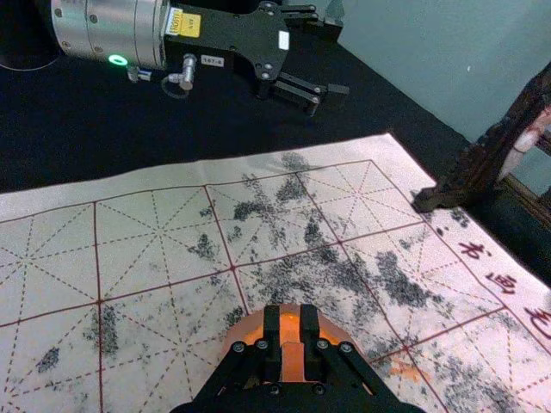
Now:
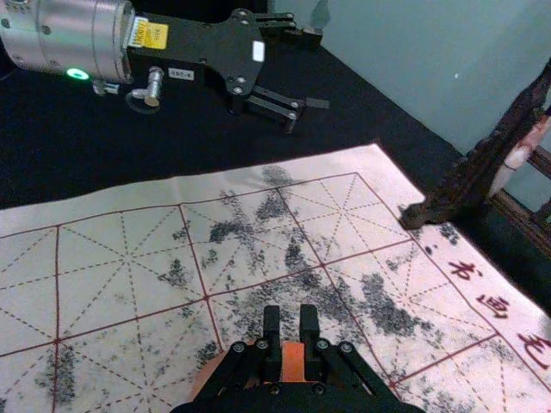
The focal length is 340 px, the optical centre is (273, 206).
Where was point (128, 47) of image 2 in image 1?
[165, 35]
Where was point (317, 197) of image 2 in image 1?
[333, 181]
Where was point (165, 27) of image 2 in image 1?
[198, 17]
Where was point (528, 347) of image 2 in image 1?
[533, 319]
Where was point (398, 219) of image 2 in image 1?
[410, 203]
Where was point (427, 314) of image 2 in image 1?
[438, 288]
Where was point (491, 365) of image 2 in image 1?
[498, 334]
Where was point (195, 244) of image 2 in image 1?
[220, 221]
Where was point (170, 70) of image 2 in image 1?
[203, 56]
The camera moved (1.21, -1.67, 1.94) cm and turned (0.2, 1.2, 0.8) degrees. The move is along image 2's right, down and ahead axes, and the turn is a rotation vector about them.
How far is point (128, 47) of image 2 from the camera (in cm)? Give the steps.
In image 1: (165, 35)
Lens distortion: small
With the camera's turn undone = (165, 35) rotated by (-0.2, -1.2, -0.8) degrees = (155, 37)
Parallax in x = 155 - 128 = 27 px
Pixels from centre = 155 - 273 = -118 px
Depth = (focal length · move right - pixels from centre · move ahead) / parallax = (340 · 1.21 - (-118) · 1.94) / 27 = (411.4 - (-228.92)) / 27 = 640.32 / 27 = 23.7 cm
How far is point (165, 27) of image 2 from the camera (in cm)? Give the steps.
In image 1: (198, 17)
Lens distortion: small
With the camera's turn undone = (198, 17) rotated by (-0.2, -1.2, -0.8) degrees = (188, 19)
Parallax in x = 188 - 165 = 23 px
Pixels from centre = 188 - 273 = -85 px
Depth = (focal length · move right - pixels from centre · move ahead) / parallax = (340 · 1.21 - (-85) · 1.94) / 23 = (411.4 - (-164.9)) / 23 = 576.3 / 23 = 25.1 cm
